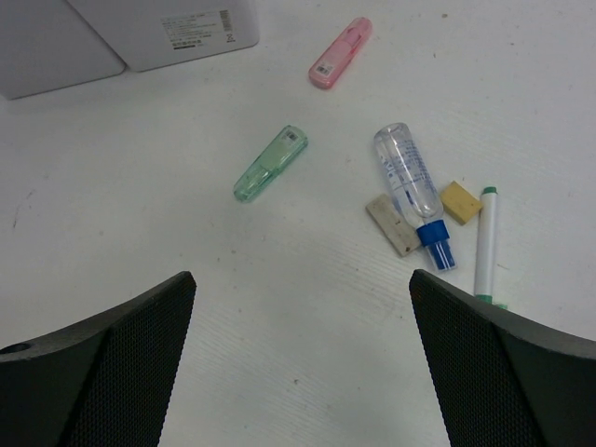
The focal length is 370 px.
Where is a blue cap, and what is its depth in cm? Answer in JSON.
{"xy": [433, 235], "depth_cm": 28.9}
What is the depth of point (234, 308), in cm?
31.8
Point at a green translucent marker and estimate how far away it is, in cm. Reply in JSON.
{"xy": [291, 142], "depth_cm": 33.5}
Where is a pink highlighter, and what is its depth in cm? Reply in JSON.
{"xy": [328, 69], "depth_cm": 34.9}
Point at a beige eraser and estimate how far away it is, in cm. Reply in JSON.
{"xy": [402, 237], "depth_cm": 30.5}
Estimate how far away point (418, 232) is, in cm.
29.8
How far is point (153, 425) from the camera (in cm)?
11.2
